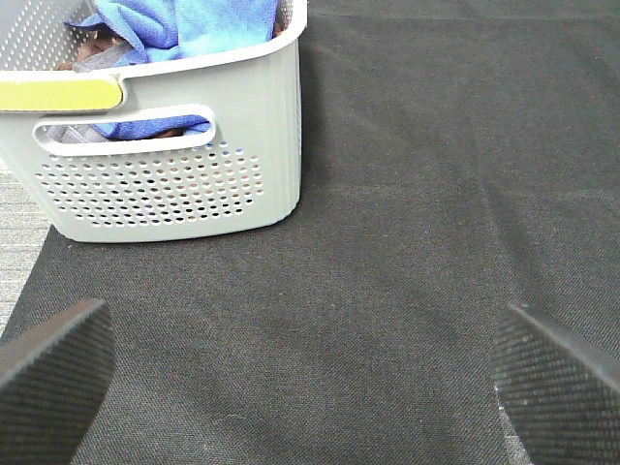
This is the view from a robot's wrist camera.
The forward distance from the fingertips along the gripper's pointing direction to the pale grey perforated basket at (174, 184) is 26 centimetres.
